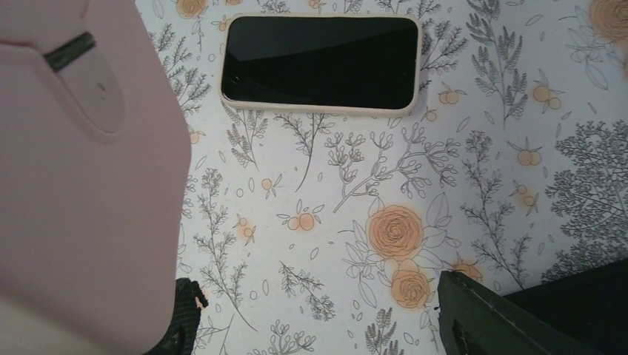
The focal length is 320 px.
pixel (311, 69) depth from viewpoint	239 mm.
Euclidean pixel (480, 107)–pixel (375, 317)	169 mm.
range to pixel (480, 107)	228 mm.
real distance pixel (422, 57) to pixel (592, 140)	129 mm.
distance camera to pixel (435, 54)	237 mm.
depth reading for pixel (375, 317)	226 mm.
pixel (422, 57) depth (from camera)	238 mm.
